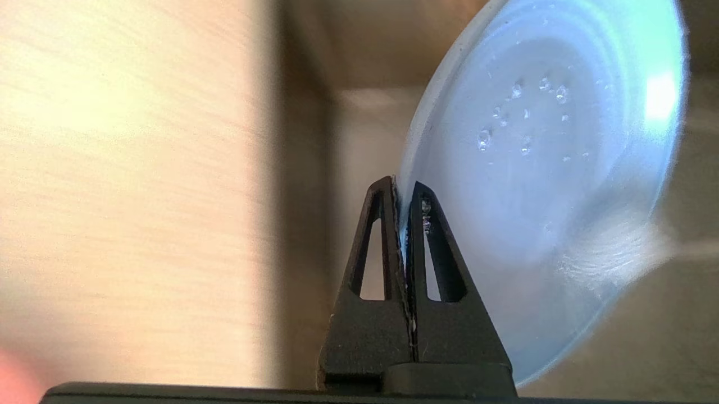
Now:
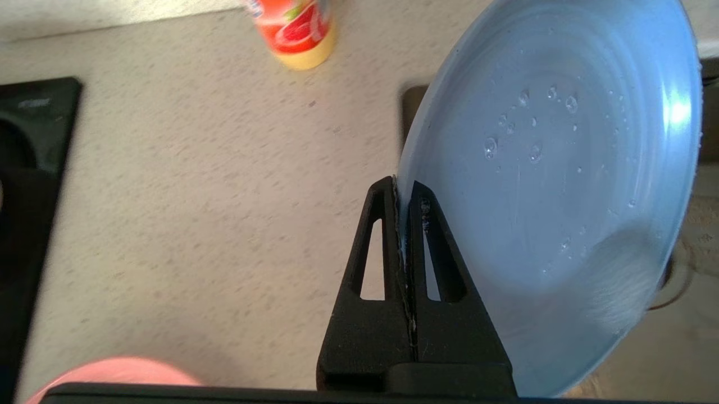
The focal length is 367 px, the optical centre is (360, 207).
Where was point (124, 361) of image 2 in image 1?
out of view
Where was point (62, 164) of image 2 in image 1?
out of view
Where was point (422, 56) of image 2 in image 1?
out of view
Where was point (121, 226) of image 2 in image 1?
out of view
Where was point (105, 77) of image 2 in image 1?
out of view
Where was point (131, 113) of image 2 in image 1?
out of view
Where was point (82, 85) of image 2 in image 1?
out of view
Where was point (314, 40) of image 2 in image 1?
out of view
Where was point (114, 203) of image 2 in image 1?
out of view
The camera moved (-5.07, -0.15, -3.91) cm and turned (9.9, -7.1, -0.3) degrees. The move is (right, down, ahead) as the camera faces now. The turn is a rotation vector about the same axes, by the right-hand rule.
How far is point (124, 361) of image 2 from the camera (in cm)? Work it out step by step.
In image 1: out of view, so can't triangulate
Depth by eye ≈ 25.7 cm
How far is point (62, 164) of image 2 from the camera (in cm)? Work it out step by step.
In image 1: out of view, so can't triangulate
Depth by eye ≈ 32.1 cm
